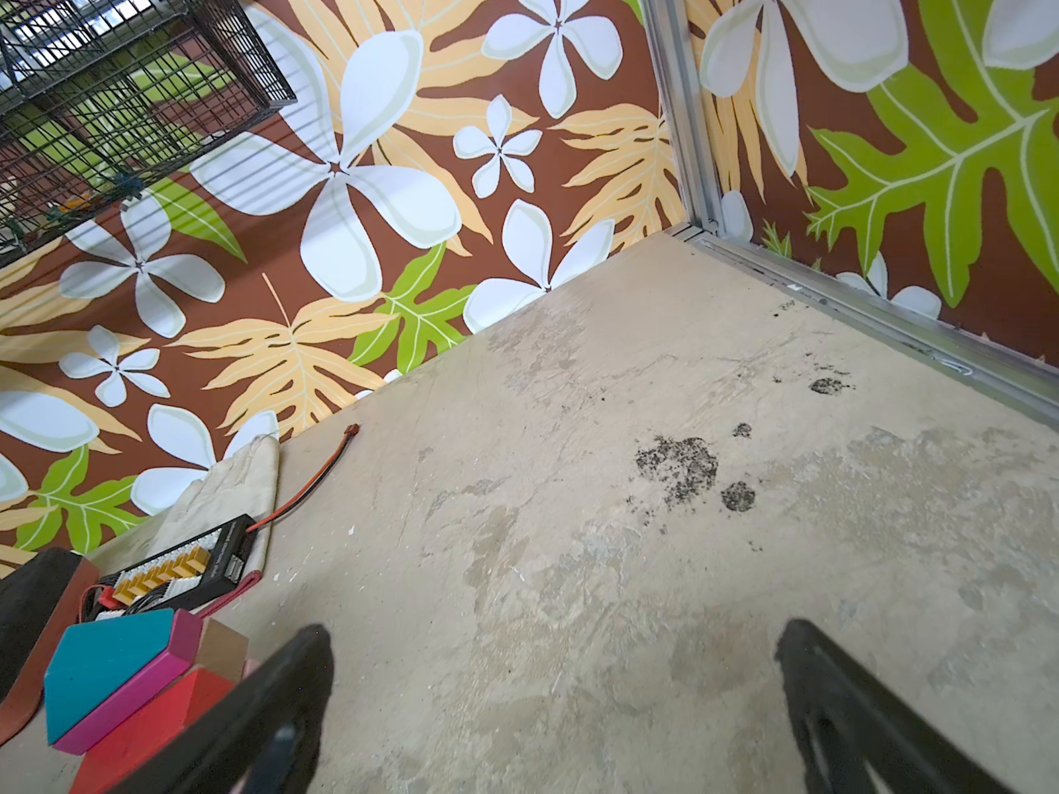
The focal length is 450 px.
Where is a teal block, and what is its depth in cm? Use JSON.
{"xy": [104, 652], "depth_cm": 21.5}
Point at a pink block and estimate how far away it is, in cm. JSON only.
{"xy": [175, 660], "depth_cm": 22.3}
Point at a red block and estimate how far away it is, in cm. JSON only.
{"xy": [157, 723], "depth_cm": 21.1}
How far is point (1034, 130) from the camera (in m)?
0.233
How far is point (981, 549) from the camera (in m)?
0.192
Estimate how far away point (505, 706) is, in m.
0.226
